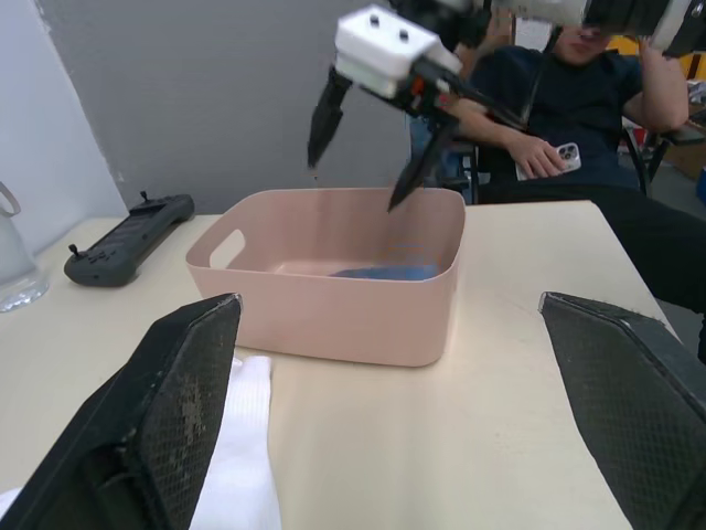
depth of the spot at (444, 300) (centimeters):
31.7
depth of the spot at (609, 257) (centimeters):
46.0
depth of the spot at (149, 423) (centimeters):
5.8
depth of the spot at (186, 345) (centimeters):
7.0
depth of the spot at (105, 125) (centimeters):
75.1
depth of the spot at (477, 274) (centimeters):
46.2
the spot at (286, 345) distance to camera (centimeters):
37.5
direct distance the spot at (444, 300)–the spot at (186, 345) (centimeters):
26.4
